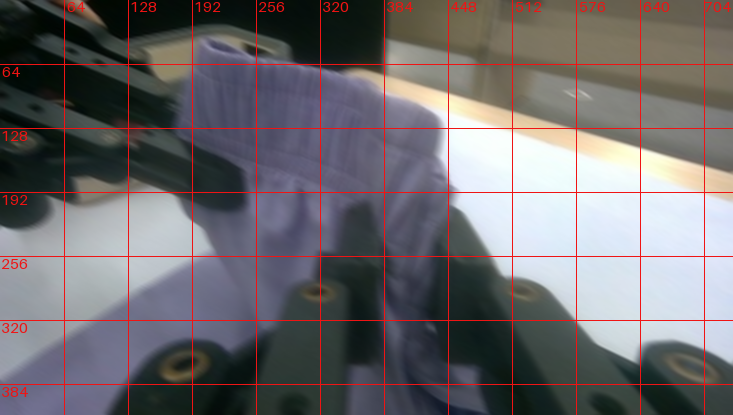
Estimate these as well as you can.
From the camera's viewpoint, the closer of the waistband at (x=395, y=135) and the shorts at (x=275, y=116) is the waistband.
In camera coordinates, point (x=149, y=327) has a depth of 23.6 cm.
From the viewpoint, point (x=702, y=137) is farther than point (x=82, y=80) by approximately 159.9 cm.
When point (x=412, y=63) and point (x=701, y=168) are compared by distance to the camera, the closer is point (x=701, y=168).
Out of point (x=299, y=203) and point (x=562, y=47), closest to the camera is point (x=299, y=203).
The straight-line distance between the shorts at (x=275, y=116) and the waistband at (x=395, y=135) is 4.7 cm.
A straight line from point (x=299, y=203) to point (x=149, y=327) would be 17.6 cm long.
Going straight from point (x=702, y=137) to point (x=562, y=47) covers 91.2 cm.
